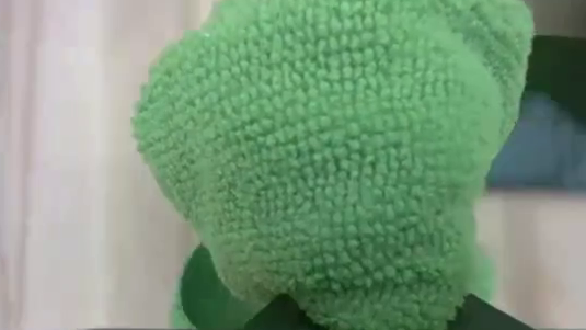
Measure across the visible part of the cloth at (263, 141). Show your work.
Physical size ≈ 7.5 cm
Edge pixels: (135, 106), (476, 199)
Size in the image = √((476 - 135)² + (199 - 106)²) = 353 px
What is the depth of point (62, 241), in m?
0.164
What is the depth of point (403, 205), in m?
0.064
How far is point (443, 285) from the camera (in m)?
0.066
